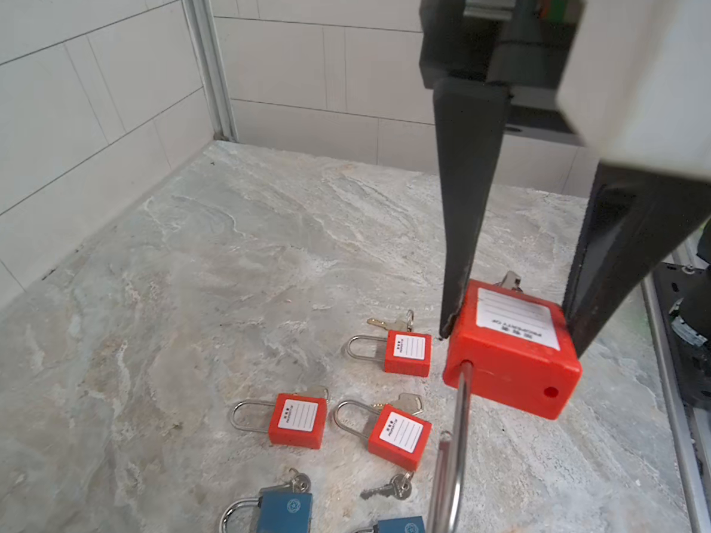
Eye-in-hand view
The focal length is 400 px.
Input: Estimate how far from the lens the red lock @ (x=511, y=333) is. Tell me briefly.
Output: Its depth is about 12.5 centimetres.
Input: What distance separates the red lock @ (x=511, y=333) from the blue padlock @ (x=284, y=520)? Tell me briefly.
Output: Just about 24.7 centimetres.
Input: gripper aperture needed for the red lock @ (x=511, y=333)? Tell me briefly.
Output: I'd put it at 3.8 centimetres.
